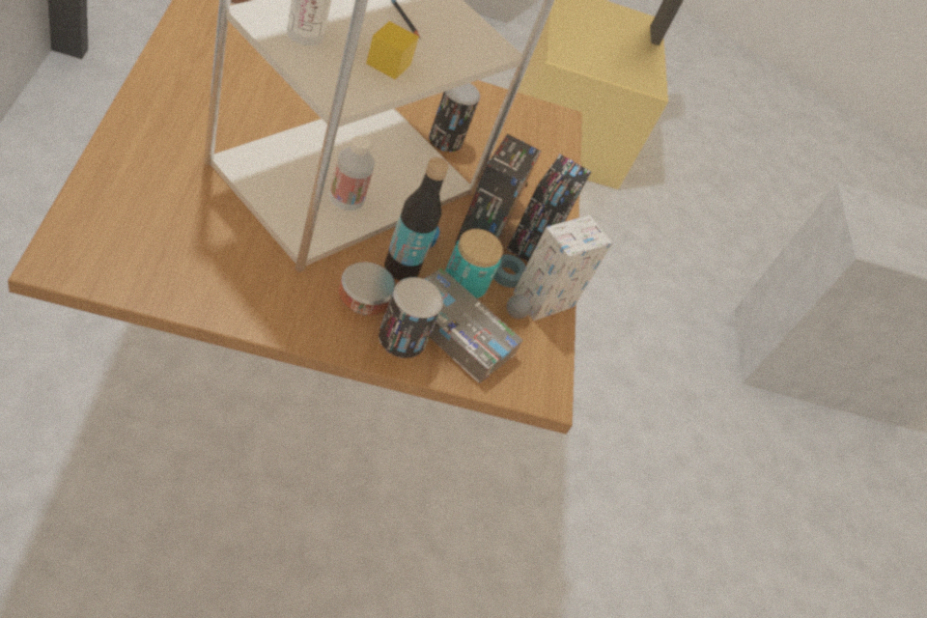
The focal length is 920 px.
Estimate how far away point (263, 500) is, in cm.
209.7
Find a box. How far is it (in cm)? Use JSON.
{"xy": [470, 330], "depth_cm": 141.2}
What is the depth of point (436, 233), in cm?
155.2
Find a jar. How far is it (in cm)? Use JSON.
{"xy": [475, 261], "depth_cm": 143.4}
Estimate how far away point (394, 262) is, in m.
1.46
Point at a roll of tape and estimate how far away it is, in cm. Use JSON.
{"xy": [507, 277], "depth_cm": 153.4}
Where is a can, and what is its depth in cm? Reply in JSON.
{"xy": [366, 288], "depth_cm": 141.2}
